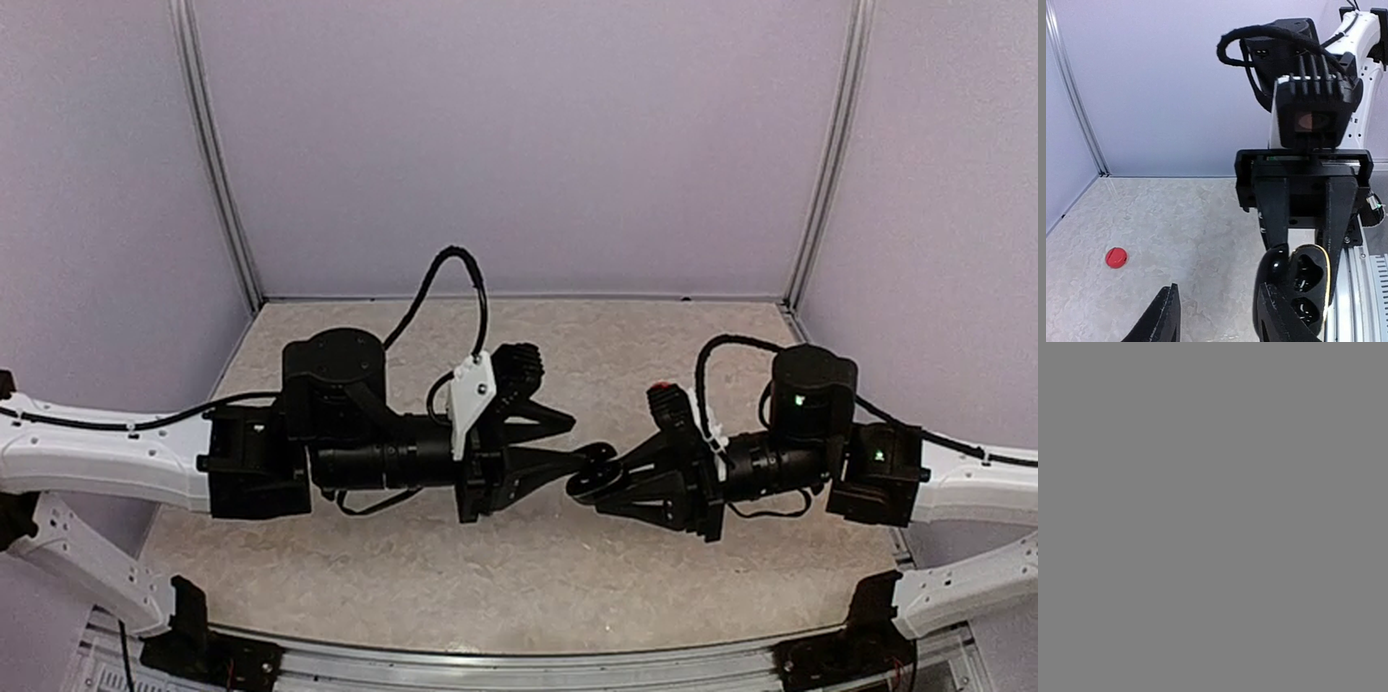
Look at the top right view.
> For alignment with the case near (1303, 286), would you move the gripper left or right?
Right
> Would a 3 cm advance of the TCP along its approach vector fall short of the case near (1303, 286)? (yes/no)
No
